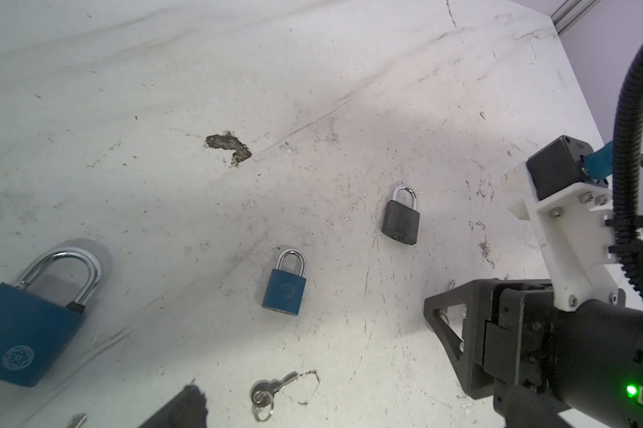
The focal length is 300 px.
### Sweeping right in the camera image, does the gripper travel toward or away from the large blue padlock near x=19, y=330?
away from

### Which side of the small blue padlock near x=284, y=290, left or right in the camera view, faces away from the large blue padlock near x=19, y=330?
right

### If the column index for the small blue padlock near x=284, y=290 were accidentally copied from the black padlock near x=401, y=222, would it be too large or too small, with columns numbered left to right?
too large

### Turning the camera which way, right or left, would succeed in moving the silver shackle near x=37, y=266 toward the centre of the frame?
left

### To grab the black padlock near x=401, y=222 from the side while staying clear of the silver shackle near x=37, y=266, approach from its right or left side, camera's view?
right

